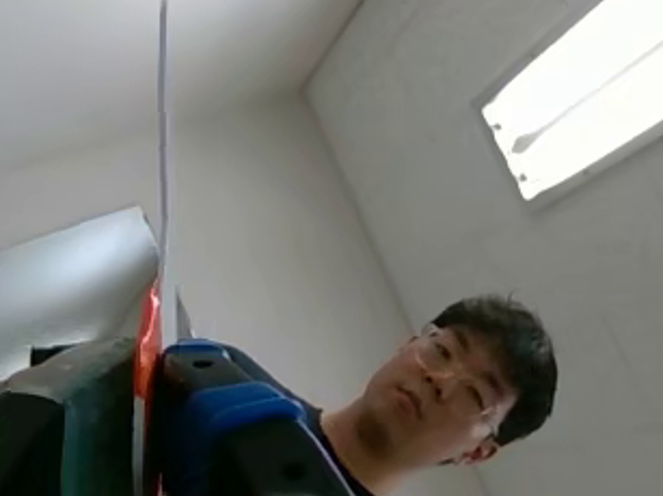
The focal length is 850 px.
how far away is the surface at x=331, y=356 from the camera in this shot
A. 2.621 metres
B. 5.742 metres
A.
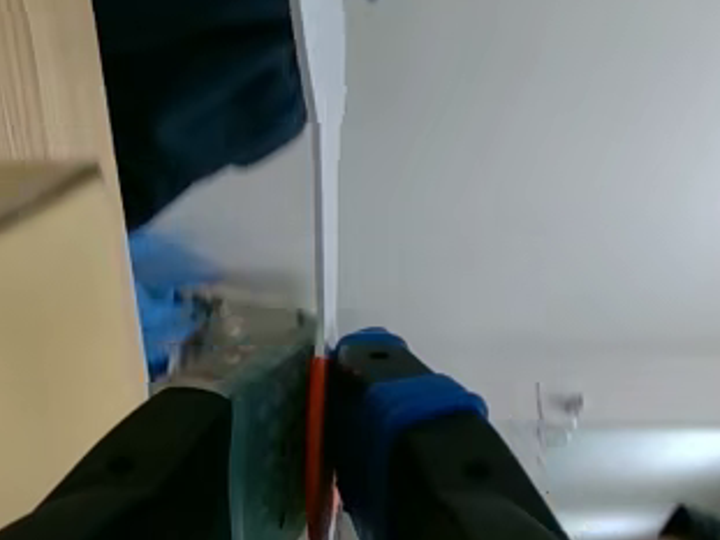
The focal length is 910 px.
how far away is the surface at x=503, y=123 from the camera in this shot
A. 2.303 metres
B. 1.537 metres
B.
